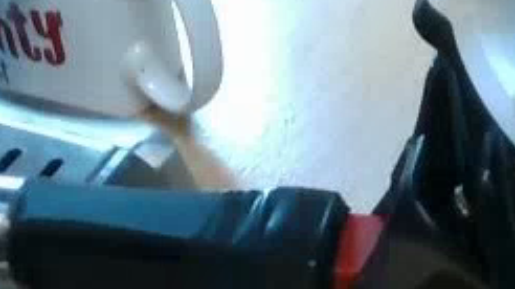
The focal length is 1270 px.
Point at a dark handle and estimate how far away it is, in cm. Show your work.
Position in the image: (235, 252)
Endpoints: (12, 215), (331, 265)
Apparent size = √((331 - 12)² + (265 - 215)²) = 323 px
Actual size ≈ 7.1 cm
Depth = focal length · actual size / apparent size = 1270 · 7.1 / 323 = 27.9 cm
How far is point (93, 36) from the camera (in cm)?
50.2
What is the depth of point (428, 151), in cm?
23.5
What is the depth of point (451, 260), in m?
0.232
